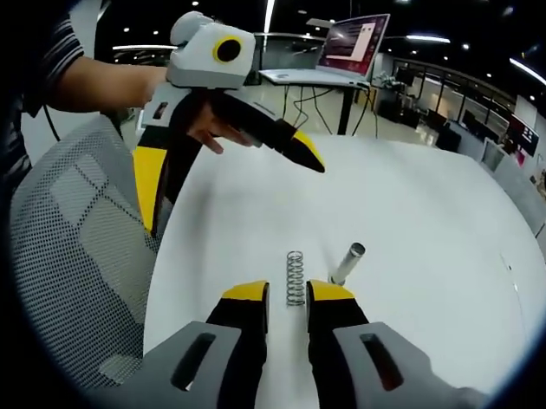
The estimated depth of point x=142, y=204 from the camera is 7 cm.
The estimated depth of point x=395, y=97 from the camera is 348 cm.
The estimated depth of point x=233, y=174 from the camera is 29 cm.
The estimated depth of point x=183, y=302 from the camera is 14 cm.
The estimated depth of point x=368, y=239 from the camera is 19 cm.
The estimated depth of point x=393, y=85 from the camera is 332 cm.
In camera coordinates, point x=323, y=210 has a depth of 23 cm.
